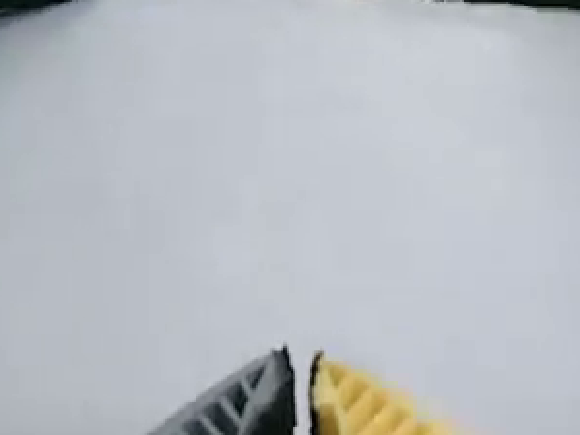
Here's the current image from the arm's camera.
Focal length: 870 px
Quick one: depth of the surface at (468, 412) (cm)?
Around 24.8 centimetres.
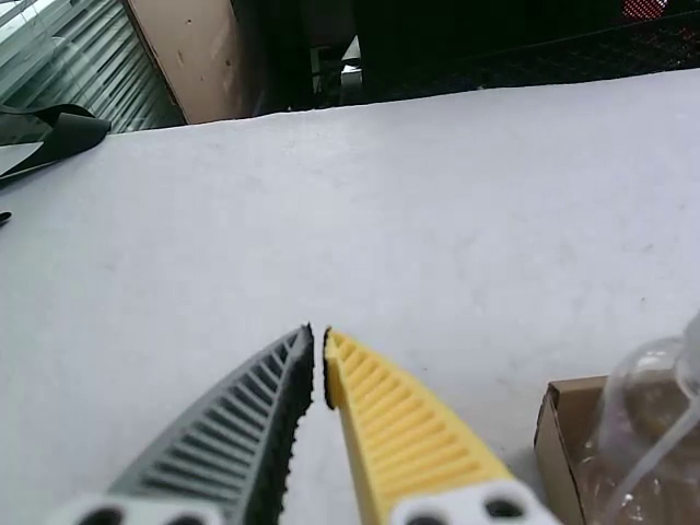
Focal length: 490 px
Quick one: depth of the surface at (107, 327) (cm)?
Around 31.4 centimetres.
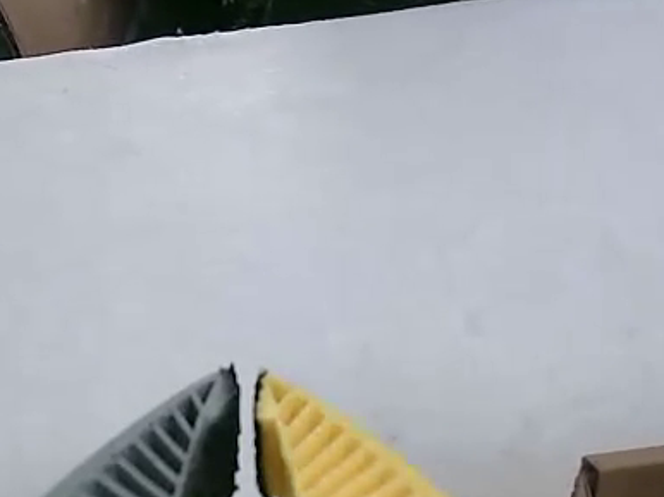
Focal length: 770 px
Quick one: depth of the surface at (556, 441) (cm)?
Around 23.7 centimetres.
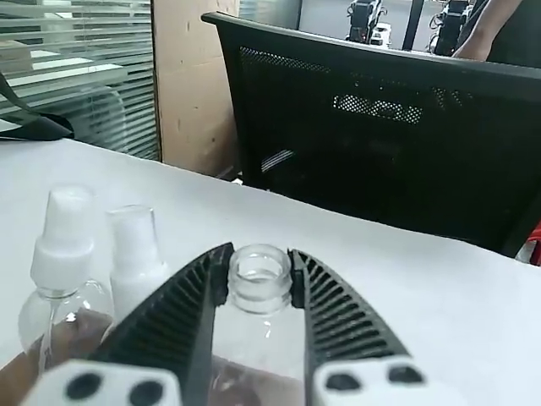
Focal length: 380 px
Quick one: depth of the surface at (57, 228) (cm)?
Around 15.3 centimetres.
